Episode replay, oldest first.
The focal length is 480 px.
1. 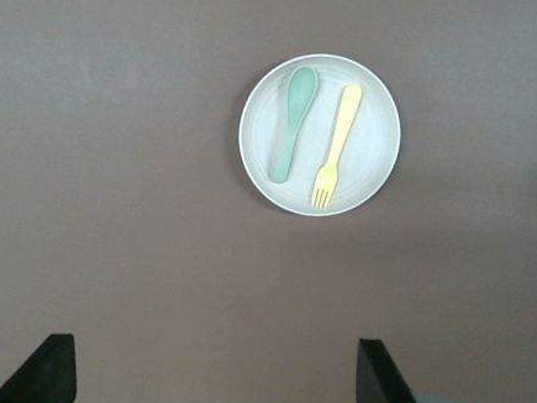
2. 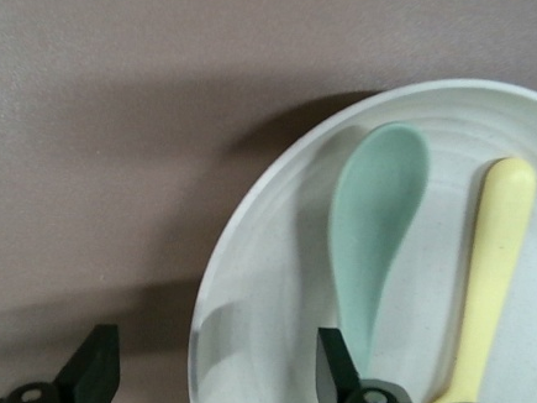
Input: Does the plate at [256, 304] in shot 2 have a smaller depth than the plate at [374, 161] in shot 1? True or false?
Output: True.
